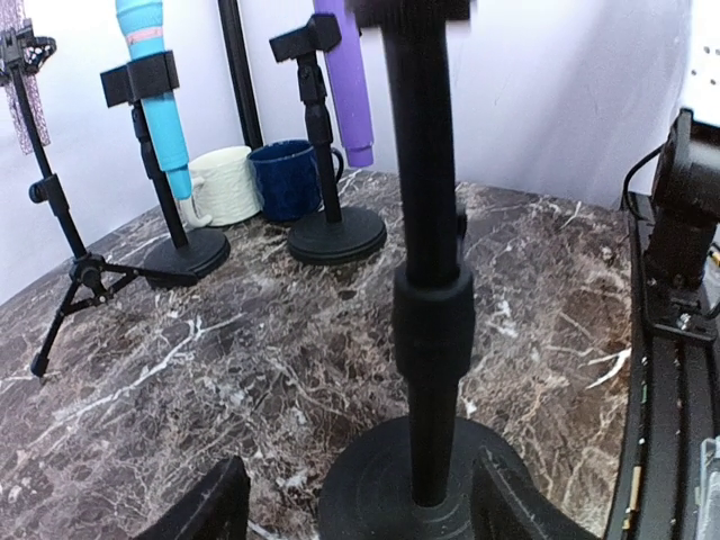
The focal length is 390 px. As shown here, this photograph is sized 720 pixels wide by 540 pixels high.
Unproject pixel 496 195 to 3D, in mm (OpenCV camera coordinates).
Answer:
(194, -101, 481)

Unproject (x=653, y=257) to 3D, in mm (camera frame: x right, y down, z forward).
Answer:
(282, -14, 283)

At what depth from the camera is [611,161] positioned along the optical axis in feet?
1.474

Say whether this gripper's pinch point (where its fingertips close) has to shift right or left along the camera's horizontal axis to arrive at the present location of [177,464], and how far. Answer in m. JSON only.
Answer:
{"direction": "left", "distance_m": 0.113}

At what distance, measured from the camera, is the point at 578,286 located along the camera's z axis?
304 millimetres

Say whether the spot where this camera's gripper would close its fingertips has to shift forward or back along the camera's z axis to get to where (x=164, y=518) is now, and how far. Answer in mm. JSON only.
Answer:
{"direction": "back", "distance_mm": 33}

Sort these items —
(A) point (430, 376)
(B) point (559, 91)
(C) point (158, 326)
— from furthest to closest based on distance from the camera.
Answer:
(B) point (559, 91) → (C) point (158, 326) → (A) point (430, 376)

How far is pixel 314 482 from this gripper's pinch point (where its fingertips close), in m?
0.124

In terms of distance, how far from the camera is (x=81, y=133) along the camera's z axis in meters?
0.496

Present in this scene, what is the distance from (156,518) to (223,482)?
16.3cm

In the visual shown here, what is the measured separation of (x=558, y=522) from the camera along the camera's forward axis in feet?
0.179

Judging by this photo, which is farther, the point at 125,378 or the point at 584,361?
the point at 125,378

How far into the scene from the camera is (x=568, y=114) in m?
0.453

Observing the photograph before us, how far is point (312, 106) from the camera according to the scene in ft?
1.119

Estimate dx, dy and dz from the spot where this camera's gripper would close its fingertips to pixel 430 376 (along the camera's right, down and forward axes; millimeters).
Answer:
(18, -28, 1)

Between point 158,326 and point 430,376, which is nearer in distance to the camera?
point 430,376

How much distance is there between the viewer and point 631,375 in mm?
216

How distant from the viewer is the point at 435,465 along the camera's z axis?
0.408 ft

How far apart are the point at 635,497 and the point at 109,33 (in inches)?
33.25

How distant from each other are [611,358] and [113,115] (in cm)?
74.4

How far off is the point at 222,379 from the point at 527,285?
0.871 feet

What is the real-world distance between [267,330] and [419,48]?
279mm

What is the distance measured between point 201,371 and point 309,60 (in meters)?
0.284

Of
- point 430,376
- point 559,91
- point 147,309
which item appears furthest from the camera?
point 559,91

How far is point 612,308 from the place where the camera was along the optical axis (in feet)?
0.898

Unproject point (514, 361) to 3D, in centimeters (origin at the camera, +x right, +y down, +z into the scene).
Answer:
(11.5, 6.3, 24.9)

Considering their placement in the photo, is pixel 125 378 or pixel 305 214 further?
pixel 305 214
